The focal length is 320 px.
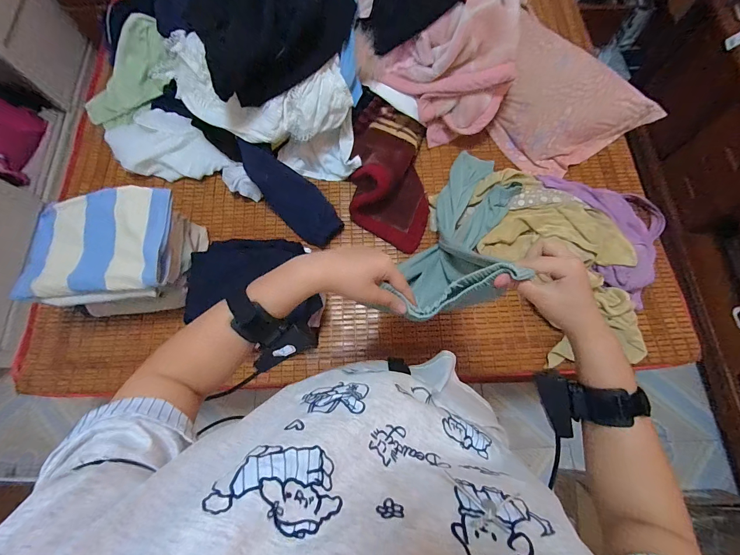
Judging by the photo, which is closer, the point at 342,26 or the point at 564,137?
the point at 342,26

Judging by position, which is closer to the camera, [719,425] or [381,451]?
[381,451]

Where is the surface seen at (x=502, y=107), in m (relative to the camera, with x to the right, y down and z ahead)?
(0.418, -0.534, 1.017)

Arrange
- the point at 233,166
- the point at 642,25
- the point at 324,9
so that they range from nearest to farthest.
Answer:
the point at 324,9 < the point at 233,166 < the point at 642,25

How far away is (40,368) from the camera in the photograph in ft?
2.761

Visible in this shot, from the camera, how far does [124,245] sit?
0.740m

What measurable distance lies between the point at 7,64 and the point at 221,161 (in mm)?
1512

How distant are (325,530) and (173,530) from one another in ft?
0.257

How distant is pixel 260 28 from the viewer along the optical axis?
2.536ft

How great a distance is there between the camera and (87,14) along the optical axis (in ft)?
5.646

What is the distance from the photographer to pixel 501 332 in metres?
0.865

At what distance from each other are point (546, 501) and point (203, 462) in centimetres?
25.3

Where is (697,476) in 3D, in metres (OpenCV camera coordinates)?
(1.265, 0.766, 1.249)

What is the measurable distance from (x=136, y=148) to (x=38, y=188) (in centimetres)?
107.9

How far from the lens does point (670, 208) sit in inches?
57.61

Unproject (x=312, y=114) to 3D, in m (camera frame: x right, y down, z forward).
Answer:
(-0.153, -0.439, 0.872)

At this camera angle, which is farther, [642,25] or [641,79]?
[642,25]

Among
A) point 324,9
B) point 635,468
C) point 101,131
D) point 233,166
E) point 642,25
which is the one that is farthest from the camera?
point 642,25

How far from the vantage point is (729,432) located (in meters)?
1.224

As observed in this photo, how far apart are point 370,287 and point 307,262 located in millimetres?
76

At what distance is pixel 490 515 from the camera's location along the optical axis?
0.207 metres

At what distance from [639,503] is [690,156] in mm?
1645

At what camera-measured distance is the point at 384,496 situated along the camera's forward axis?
21.6 cm
